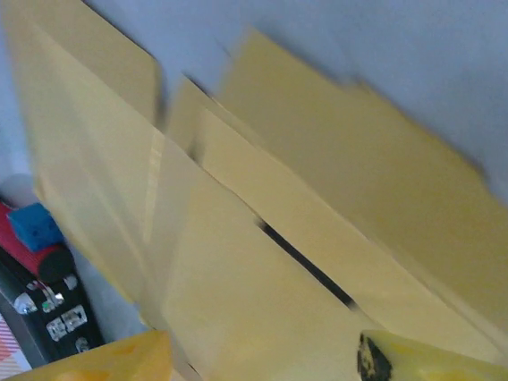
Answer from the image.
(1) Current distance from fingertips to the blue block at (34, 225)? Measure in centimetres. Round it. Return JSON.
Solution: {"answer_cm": 35}
